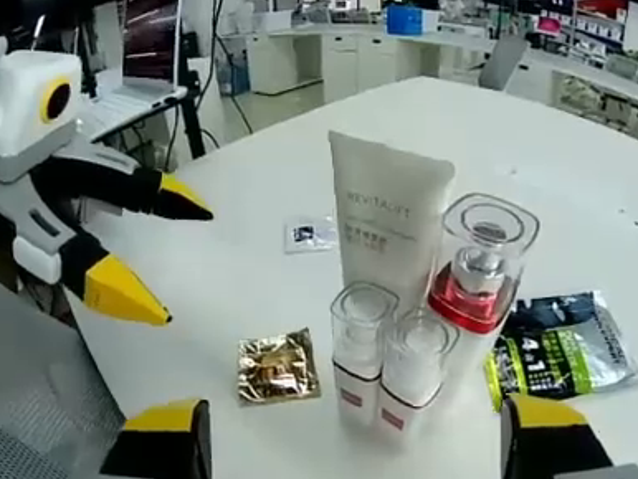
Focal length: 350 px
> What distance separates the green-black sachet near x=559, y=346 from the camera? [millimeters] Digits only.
239
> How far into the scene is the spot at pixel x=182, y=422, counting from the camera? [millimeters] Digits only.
90
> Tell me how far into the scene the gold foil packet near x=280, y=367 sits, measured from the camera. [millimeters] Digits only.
265
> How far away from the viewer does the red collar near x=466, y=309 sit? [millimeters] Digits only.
141
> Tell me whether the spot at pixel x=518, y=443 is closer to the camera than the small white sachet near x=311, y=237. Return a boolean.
true
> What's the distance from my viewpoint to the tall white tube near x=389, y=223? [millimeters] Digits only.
152
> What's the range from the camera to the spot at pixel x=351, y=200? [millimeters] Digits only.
160
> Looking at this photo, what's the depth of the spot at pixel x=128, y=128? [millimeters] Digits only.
497
